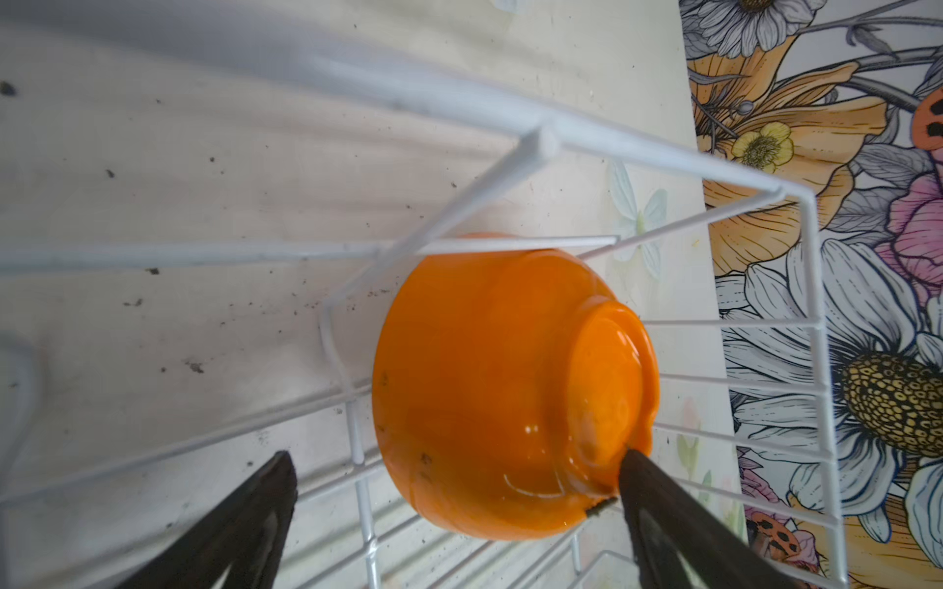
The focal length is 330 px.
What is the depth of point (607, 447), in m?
0.10
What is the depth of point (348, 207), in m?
0.14
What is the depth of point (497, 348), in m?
0.09
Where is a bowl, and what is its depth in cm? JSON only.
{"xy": [499, 388], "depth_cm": 9.1}
